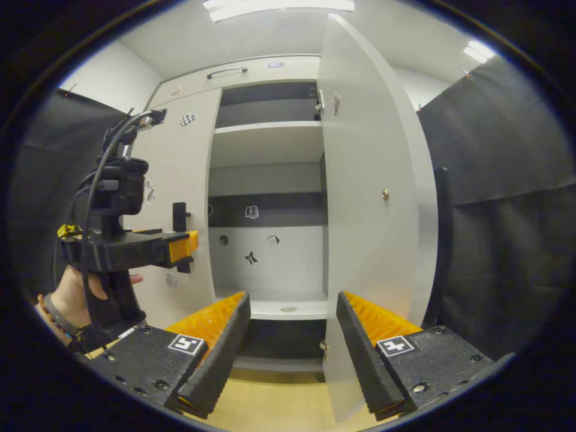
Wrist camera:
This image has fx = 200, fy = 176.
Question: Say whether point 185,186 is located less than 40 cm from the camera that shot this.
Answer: Yes

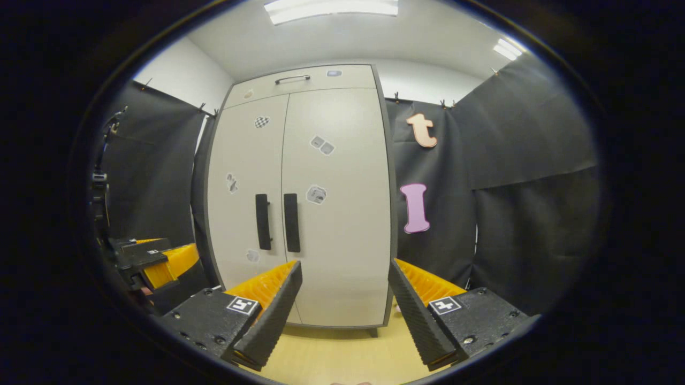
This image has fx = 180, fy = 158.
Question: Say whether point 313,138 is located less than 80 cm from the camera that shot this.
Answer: Yes

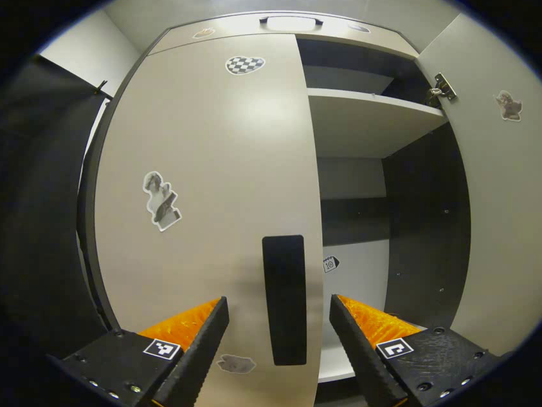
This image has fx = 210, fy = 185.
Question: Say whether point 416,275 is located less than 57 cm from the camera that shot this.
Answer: Yes

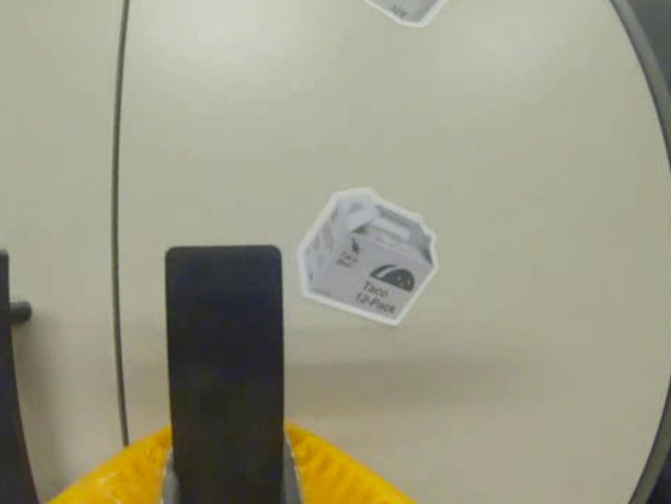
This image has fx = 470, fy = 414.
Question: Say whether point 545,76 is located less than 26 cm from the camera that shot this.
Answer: Yes

